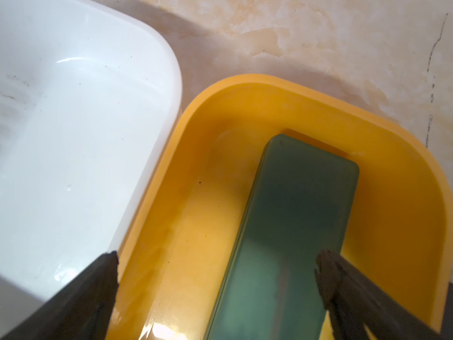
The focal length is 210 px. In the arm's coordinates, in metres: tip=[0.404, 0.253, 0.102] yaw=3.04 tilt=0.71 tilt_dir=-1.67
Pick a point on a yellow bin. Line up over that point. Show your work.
Yellow bin: at (403, 145)
Spot straight below the gripper: (217, 241)
Error right in the picture ≈ 0.112 m
Error up in the picture ≈ 0.060 m
Picture right, in the arm's axes = (cos(yaw), sin(yaw)) = (cos(3.04), sin(3.04)) = (-0.995, 0.101)
Picture up, in the arm's axes = (-sin(yaw), cos(yaw)) = (-0.101, -0.995)
Move = error right × picture right + error up × picture up = 0.112 × (-0.995, 0.101) + 0.060 × (-0.101, -0.995) = (-0.117, -0.048) m
Goal = tip + move = (0.404, 0.253) + (-0.117, -0.048) = (0.287, 0.205) m
Length of the move = √((-0.117)² + (-0.048)²) = 0.126 m
Already lined up (within 0.02 m)? 0.126 ≥ 0.02, so no
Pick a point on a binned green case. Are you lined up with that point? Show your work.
Binned green case: at (287, 241)
Spot straight below the gripper: (217, 241)
Error right in the picture ≈ 0.050 m
Error up in the picture ≈ 0.003 m
Picture right, in the arm's axes = (cos(yaw), sin(yaw)) = (cos(3.04), sin(3.04)) = (-0.995, 0.101)
Picture up, in the arm's axes = (-sin(yaw), cos(yaw)) = (-0.101, -0.995)
Move = error right × picture right + error up × picture up = 0.050 × (-0.995, 0.101) + 0.003 × (-0.101, -0.995) = (-0.050, 0.002) m
Goal = tip + move = (0.404, 0.253) + (-0.050, 0.002) = (0.354, 0.255) m
Length of the move = √((-0.050)² + 0.002²) = 0.050 m
Lined up (within 0.02 m)? 0.050 ≥ 0.02, so no
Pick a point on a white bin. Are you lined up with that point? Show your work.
White bin: at (139, 36)
Spot straight below the gripper: (217, 241)
Error right in the picture ≈ -0.055 m
Error up in the picture ≈ 0.132 m
Picture right, in the arm's axes = (cos(yaw), sin(yaw)) = (cos(3.04), sin(3.04)) = (-0.995, 0.101)
Picture up, in the arm's axes = (-sin(yaw), cos(yaw)) = (-0.101, -0.995)
Move = error right × picture right + error up × picture up = -0.055 × (-0.995, 0.101) + 0.132 × (-0.101, -0.995) = (0.041, -0.137) m
Goal = tip + move = (0.404, 0.253) + (0.041, -0.137) = (0.445, 0.116) m
Length of the move = √(0.041² + (-0.137)²) = 0.143 m
Lined up (within 0.02 m)? 0.143 ≥ 0.02, so no
